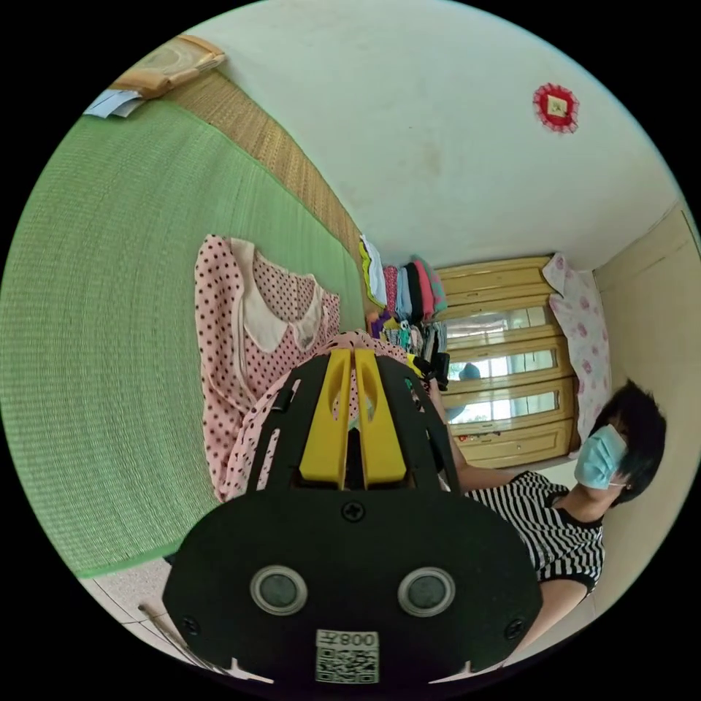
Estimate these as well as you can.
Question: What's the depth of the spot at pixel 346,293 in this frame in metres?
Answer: 0.763

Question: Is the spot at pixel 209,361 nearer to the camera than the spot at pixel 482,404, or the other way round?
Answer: spot at pixel 209,361

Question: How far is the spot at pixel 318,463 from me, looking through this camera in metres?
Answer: 0.066

